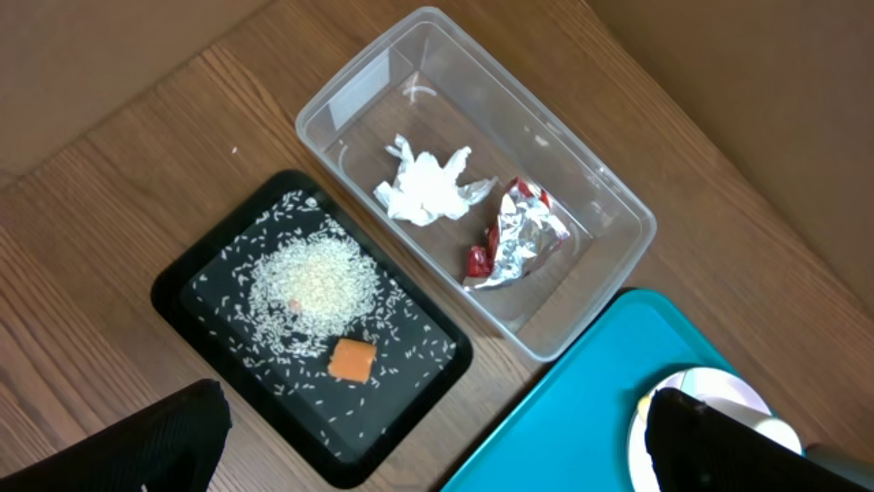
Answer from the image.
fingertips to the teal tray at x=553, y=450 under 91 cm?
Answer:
yes
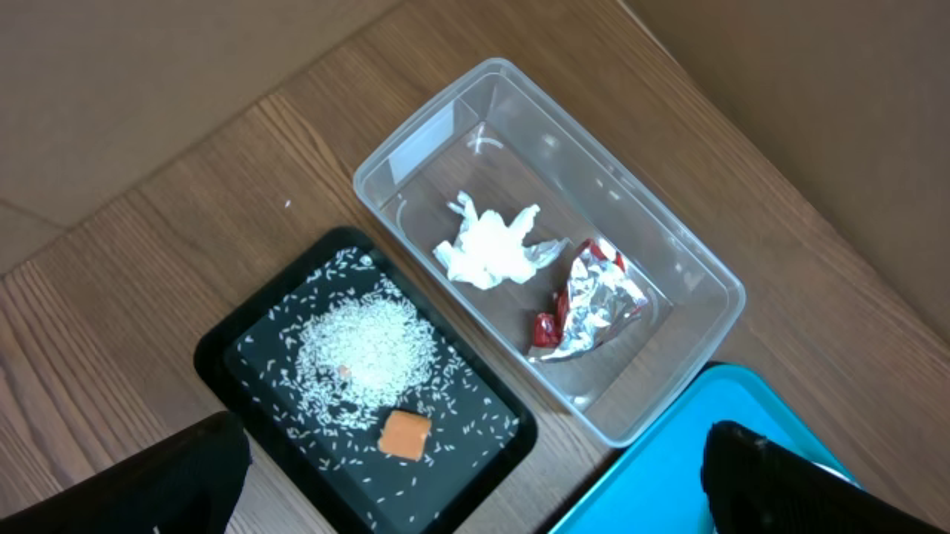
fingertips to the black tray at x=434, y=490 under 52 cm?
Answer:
yes
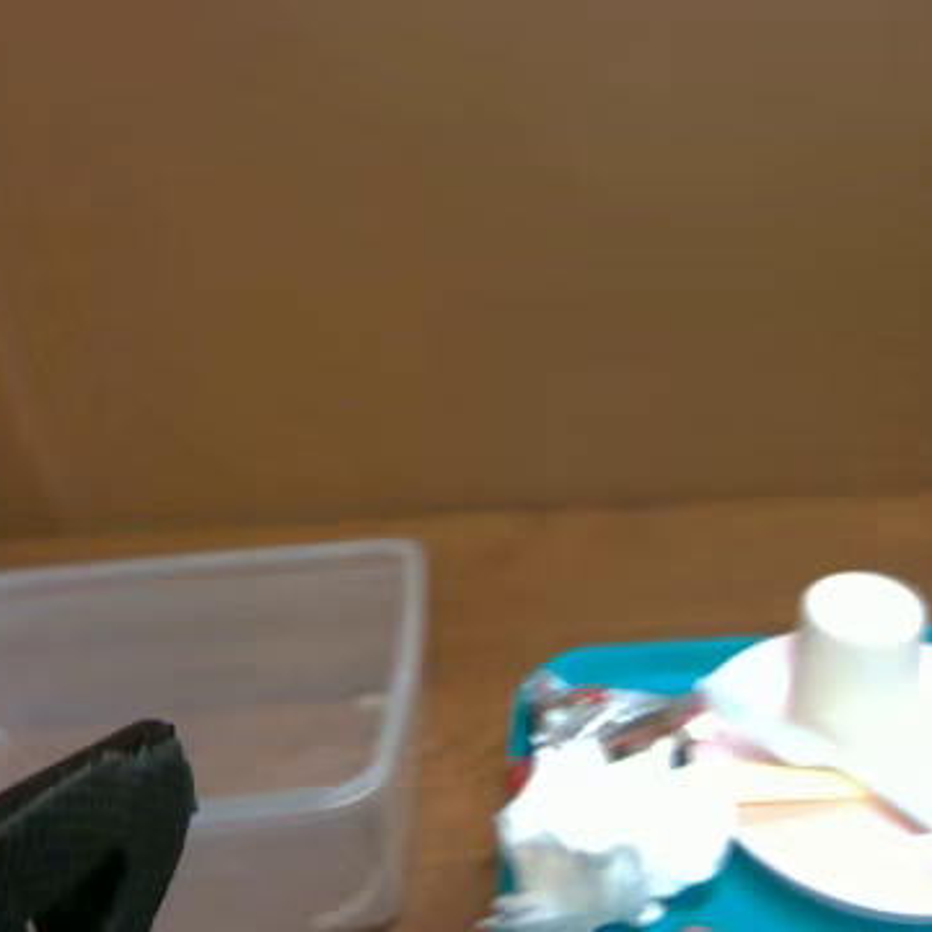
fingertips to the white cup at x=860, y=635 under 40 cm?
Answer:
yes
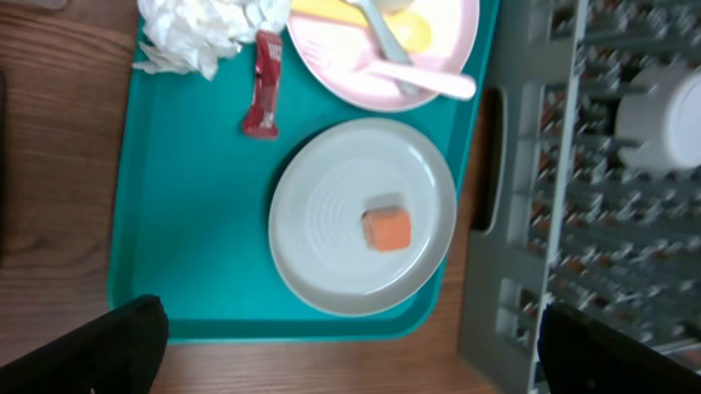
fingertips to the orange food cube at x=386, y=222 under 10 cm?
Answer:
no
